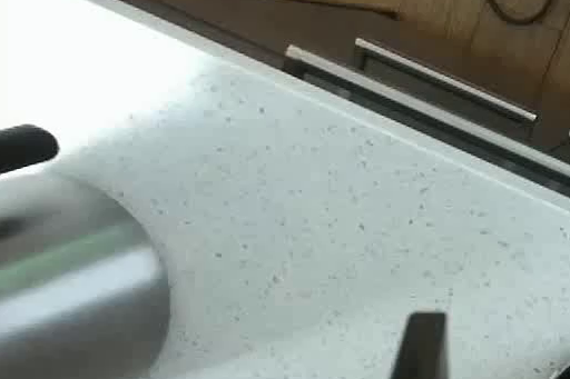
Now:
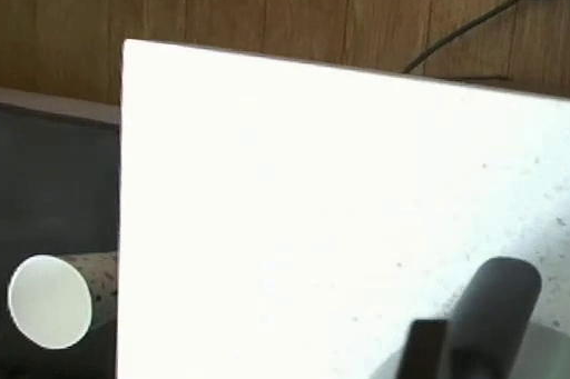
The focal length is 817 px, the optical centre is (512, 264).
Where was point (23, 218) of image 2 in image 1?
out of view
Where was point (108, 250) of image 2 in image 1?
out of view
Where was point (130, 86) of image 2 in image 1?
out of view
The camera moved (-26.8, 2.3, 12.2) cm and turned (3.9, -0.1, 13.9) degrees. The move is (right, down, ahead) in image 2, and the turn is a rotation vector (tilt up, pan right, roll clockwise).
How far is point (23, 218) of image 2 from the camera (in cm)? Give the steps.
Match in image 1: out of view, so can't triangulate
Estimated depth: about 87.1 cm
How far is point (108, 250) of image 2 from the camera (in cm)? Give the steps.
Match in image 1: out of view, so can't triangulate
Estimated depth: about 85.7 cm
